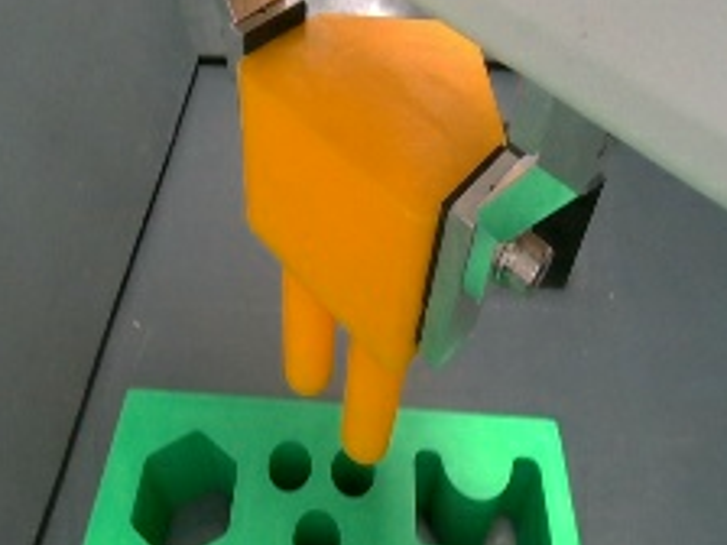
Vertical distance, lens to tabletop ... 27.6 centimetres
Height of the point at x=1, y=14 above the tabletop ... 11.3 centimetres
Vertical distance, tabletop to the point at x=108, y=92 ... 5.3 centimetres
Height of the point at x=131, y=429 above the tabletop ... 4.9 centimetres
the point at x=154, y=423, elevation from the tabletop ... 4.9 centimetres
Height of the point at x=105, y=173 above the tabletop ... 3.6 centimetres
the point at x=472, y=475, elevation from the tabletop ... 5.0 centimetres
